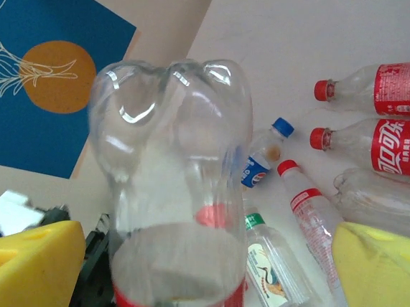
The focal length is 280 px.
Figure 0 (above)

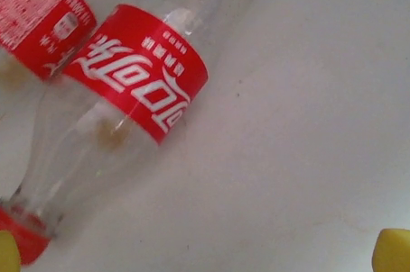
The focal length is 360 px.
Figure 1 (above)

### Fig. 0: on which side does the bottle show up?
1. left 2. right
2

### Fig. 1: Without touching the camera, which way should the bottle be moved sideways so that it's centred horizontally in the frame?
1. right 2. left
1

